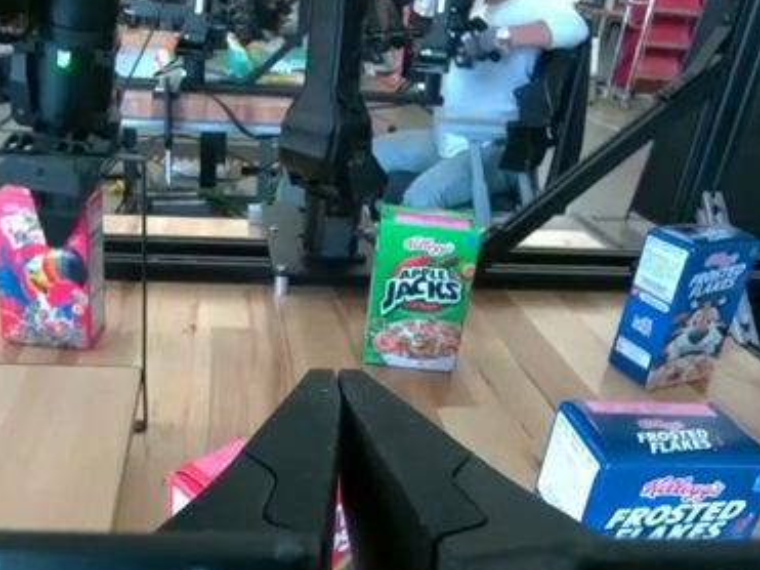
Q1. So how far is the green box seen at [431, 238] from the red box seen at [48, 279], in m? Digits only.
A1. 0.286

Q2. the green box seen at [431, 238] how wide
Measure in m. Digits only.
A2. 0.072

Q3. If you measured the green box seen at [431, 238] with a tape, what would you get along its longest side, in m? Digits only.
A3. 0.127

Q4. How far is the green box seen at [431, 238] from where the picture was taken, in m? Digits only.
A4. 0.487

